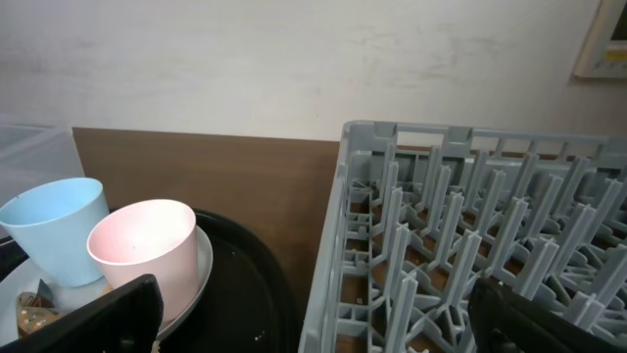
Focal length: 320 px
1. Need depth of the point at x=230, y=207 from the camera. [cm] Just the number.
43.1
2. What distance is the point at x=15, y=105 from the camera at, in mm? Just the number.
684
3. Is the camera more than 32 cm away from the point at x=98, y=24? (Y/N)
Y.
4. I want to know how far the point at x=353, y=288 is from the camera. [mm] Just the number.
299
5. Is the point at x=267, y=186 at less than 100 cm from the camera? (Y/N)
Y.
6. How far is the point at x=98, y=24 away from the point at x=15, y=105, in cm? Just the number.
30.2
